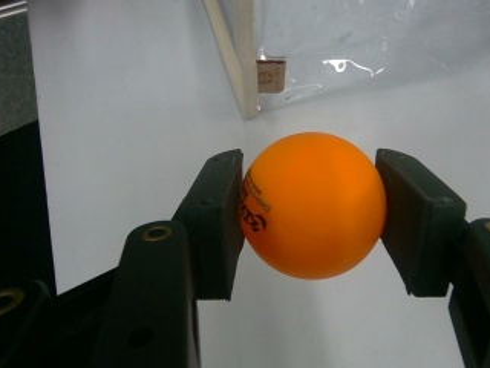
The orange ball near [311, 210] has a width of 1.6 inches.
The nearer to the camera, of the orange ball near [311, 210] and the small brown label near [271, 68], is the orange ball.
